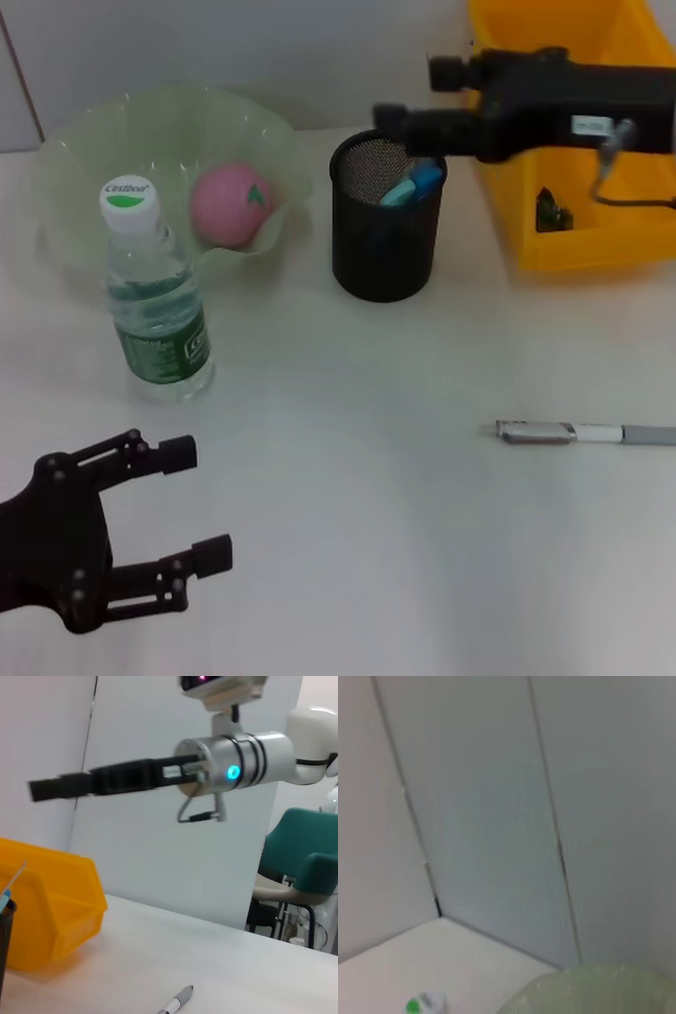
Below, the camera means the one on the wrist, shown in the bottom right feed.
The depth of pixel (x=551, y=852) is fifty-four centimetres.
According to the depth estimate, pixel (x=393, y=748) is seventy-nine centimetres from the camera.
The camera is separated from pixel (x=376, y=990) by sixty-seven centimetres.
